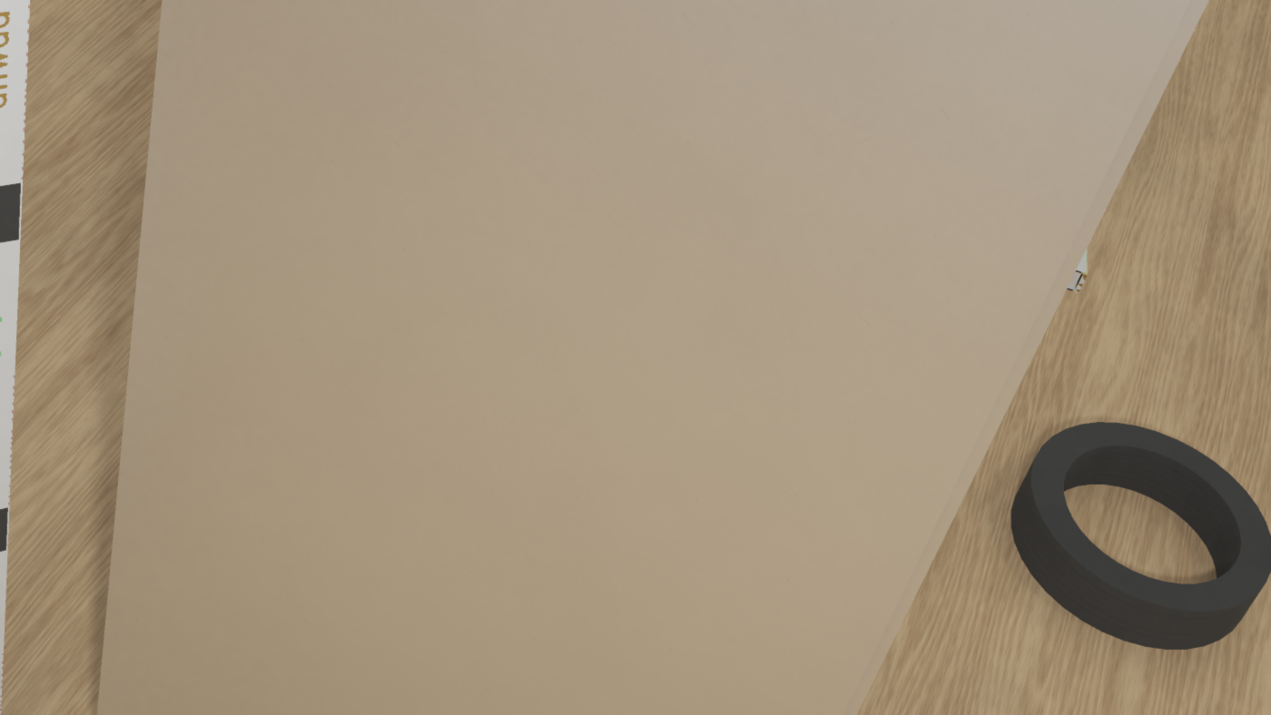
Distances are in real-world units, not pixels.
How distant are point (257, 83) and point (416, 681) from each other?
0.186m

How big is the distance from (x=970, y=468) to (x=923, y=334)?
0.040 meters

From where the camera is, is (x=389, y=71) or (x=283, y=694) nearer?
(x=389, y=71)

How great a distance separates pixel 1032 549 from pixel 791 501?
367 mm

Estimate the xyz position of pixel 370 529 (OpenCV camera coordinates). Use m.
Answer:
(-0.068, 0.044, 0.525)

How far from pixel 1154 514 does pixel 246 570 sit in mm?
456

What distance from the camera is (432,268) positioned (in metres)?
0.466

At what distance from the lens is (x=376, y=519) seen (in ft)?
1.713

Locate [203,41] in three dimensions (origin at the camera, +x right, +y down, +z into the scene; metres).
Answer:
(-0.095, -0.069, 0.445)

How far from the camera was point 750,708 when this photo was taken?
52.4 cm

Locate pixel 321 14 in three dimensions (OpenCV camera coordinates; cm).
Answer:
(-6.7, -7.3, 43.2)

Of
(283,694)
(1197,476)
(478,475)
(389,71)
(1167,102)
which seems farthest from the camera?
(1167,102)

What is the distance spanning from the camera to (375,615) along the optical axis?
1.788 ft

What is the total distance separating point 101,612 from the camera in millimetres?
702

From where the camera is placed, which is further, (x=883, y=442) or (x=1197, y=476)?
(x=1197, y=476)

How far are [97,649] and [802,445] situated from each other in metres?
0.325

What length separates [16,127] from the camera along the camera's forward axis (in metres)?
0.489

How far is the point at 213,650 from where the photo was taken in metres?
0.574

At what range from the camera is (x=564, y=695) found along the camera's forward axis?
542 millimetres

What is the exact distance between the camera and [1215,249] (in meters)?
1.027

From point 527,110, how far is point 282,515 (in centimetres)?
15.3

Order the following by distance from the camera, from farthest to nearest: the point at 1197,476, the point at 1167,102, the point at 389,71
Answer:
the point at 1167,102, the point at 1197,476, the point at 389,71

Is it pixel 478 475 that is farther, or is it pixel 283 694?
pixel 283 694
